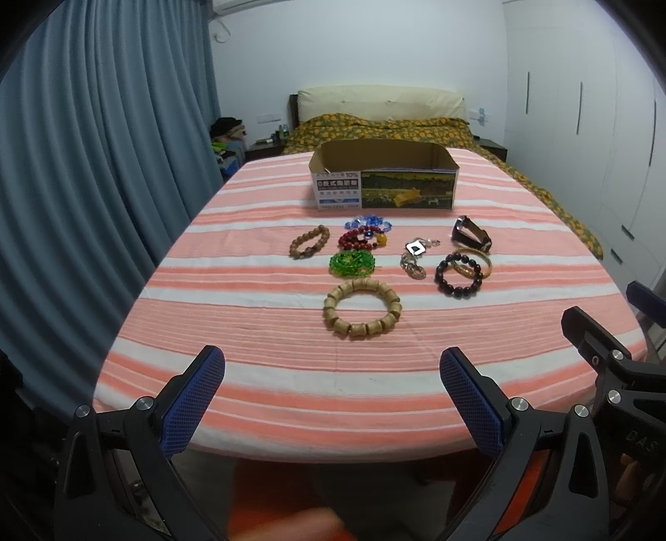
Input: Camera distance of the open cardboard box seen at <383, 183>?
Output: 0.443 m.
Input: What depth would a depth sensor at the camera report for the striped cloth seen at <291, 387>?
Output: 0.234 m.
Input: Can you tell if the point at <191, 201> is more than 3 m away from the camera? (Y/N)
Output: N.
